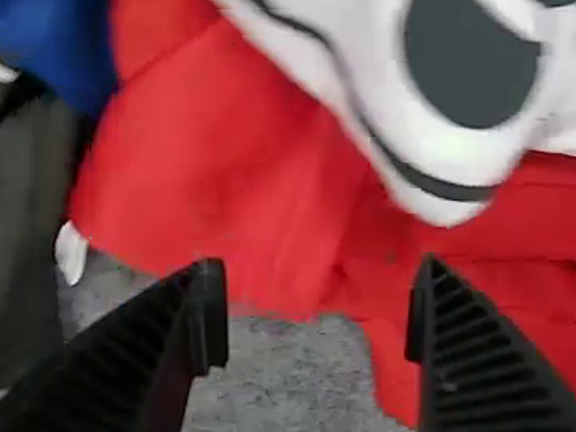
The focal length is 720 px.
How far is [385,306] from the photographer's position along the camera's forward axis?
23.5 cm

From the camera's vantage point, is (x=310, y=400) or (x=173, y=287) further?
(x=310, y=400)

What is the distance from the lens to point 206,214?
22.3 centimetres

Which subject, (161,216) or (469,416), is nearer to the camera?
(469,416)

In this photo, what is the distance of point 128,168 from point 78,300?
6.2 cm

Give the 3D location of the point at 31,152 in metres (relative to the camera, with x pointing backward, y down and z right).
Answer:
(-0.220, -0.020, -0.079)

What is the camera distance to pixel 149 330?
0.370ft

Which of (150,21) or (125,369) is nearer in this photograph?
(125,369)

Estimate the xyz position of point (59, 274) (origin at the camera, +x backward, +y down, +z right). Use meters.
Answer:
(-0.248, 0.020, -0.078)

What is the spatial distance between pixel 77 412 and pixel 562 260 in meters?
0.180

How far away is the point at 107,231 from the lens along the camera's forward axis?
22.1 centimetres

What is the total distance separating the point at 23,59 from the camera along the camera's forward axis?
8.09 inches

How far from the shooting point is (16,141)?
0.716 ft

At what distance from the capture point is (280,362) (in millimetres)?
245

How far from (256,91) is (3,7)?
0.077 m

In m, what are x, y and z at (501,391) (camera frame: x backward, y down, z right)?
(-0.096, 0.022, 0.027)

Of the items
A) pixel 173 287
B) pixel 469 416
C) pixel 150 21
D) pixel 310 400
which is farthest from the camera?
pixel 310 400

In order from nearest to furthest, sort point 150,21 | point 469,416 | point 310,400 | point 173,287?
point 469,416, point 173,287, point 150,21, point 310,400

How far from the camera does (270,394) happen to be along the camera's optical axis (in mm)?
249

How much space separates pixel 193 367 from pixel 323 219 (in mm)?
106

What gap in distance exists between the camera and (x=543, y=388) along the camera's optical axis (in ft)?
0.315

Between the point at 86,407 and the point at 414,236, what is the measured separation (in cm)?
15.3
